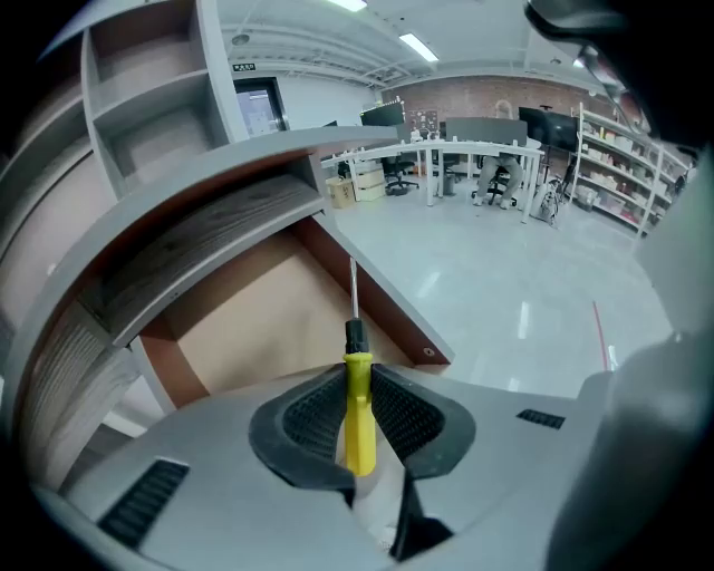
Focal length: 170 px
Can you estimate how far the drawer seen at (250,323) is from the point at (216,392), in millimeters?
74

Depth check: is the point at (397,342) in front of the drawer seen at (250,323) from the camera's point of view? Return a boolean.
False

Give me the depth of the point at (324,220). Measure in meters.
0.153

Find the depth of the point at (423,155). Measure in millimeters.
3484

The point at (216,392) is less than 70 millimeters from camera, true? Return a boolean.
False

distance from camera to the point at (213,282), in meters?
0.136

